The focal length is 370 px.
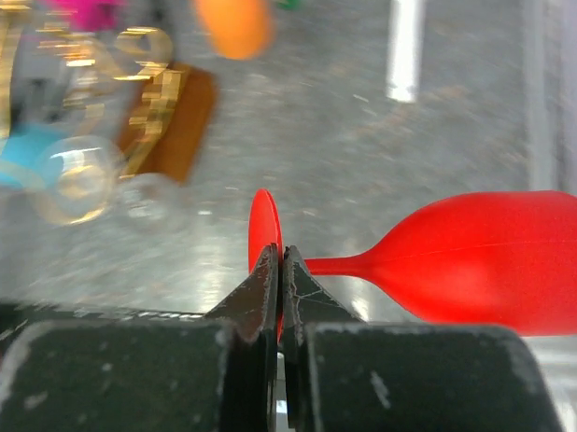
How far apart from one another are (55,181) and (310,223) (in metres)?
0.327

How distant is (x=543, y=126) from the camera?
1.611ft

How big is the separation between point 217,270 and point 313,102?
28.8 centimetres

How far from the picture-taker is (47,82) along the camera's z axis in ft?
2.004

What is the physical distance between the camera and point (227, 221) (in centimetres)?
54.6

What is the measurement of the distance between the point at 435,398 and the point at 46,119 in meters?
0.735

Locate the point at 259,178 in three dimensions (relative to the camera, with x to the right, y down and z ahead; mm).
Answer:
(-44, -56, 544)

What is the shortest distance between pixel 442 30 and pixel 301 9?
0.210 m

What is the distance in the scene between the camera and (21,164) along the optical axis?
0.406m

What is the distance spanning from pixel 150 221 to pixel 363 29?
0.435 m

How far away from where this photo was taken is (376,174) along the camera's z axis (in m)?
0.519

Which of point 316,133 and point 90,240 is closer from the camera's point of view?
point 316,133

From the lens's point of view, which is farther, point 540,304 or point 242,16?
point 242,16

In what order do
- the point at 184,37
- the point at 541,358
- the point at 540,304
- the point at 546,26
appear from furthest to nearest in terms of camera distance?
1. the point at 184,37
2. the point at 546,26
3. the point at 541,358
4. the point at 540,304

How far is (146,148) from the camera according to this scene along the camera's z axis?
1.834 feet

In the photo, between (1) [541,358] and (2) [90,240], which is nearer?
(1) [541,358]

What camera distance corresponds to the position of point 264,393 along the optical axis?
0.201 ft

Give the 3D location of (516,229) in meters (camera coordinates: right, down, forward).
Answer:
(0.108, 0.006, 0.172)

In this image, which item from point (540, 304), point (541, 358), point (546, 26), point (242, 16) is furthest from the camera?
point (546, 26)

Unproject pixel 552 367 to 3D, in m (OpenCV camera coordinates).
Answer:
(0.339, 0.194, 0.467)

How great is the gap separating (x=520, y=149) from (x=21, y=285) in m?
0.787

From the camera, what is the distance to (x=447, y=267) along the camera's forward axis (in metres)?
0.169

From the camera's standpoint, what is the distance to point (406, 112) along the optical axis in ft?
1.704
